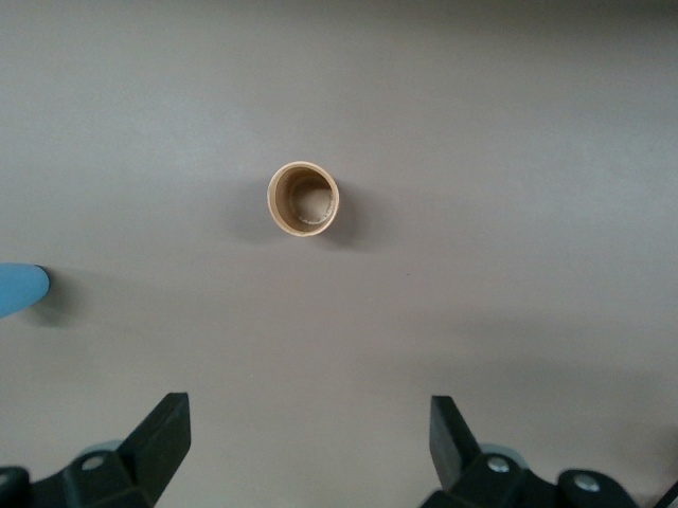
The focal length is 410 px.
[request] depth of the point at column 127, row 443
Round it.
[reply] 12 centimetres
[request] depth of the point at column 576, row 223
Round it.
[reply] 57 centimetres
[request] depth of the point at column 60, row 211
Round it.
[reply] 59 centimetres
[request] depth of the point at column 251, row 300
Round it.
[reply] 60 centimetres
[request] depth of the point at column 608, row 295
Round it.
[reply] 58 centimetres
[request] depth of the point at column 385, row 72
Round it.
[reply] 55 centimetres
